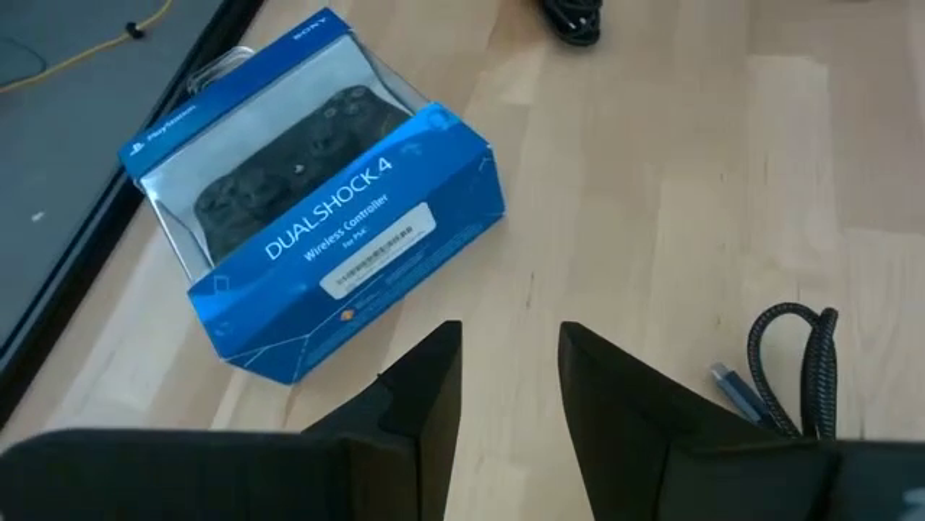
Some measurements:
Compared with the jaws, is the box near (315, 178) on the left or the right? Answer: left
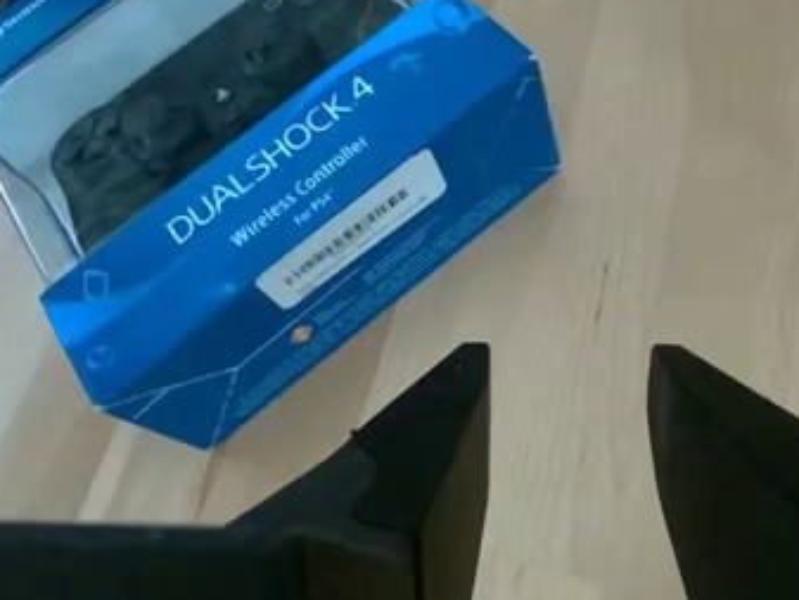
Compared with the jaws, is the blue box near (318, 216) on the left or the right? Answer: left
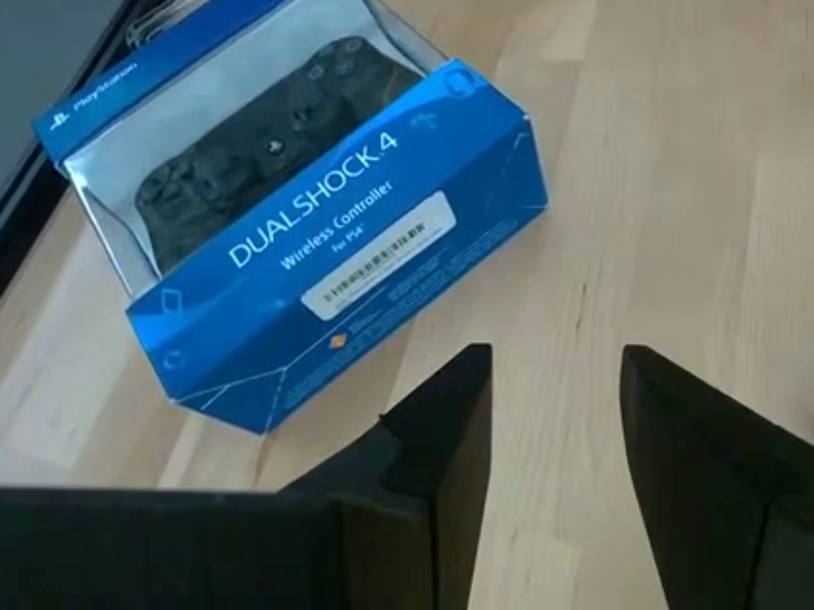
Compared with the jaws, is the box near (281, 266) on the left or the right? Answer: left
